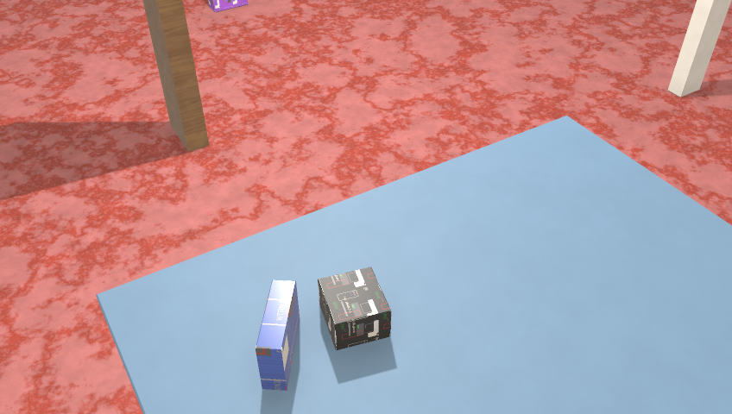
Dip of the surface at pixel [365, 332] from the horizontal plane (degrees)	90°
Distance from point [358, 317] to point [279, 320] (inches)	3.7 in
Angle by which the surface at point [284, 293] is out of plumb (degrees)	90°
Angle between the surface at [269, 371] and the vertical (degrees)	0°
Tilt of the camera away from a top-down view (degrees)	49°
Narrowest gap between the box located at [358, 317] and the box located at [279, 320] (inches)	1.2 in
